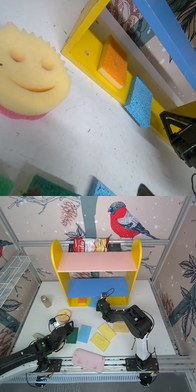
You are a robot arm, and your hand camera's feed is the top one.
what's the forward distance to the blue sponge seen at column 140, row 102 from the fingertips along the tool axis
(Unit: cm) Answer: 24.3cm
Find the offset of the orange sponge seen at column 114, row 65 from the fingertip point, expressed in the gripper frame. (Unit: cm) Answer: right: 6.4cm, up: 4.4cm and forward: 24.8cm
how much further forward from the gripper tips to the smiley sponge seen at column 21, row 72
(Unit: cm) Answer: 9.2cm
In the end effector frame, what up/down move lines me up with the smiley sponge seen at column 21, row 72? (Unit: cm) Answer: up: 5.8cm
